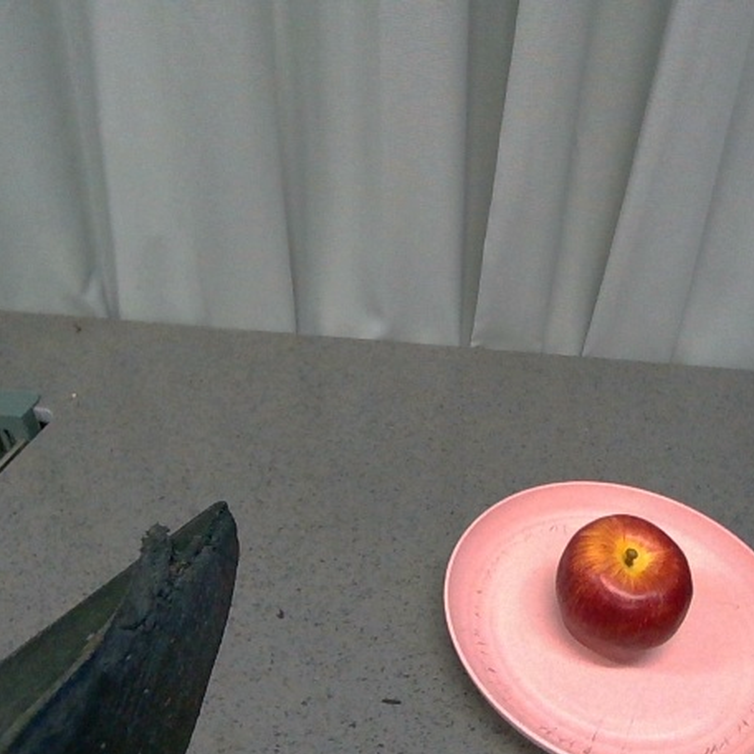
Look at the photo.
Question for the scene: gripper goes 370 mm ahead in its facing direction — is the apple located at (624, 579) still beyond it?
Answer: nope
